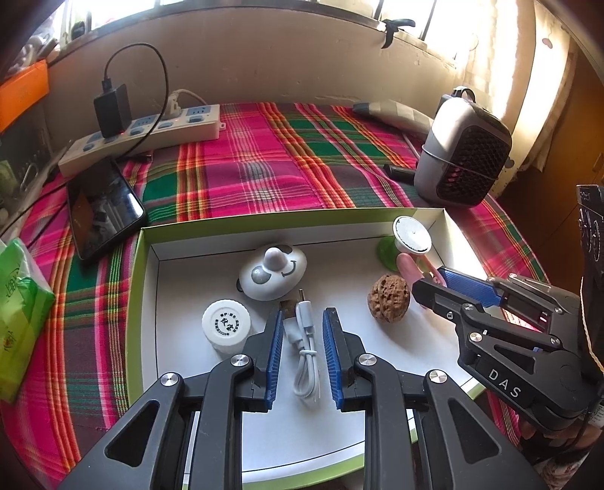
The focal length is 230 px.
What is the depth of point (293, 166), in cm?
23.7
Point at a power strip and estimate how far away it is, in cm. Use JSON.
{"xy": [200, 123], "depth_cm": 22.9}
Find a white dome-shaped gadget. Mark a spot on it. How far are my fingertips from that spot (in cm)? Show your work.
Where the fingertips would meet: pixel (301, 316), depth ≈ 13.1 cm
White dome-shaped gadget: pixel (273, 269), depth ≈ 13.2 cm
Ahead = object depth - fingertip depth = 13.2 - 13.1 = 0.1 cm
Right of the fingertips ≈ -1.6 cm
Down from the fingertips ≈ -2.7 cm
Distance = √(ahead² + right² + down²) = √(0.1² + (-1.6)² + (-2.7)²) = 3.1 cm
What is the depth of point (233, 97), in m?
0.346
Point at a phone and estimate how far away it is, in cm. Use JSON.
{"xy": [105, 210], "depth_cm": 15.3}
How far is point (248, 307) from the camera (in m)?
0.139
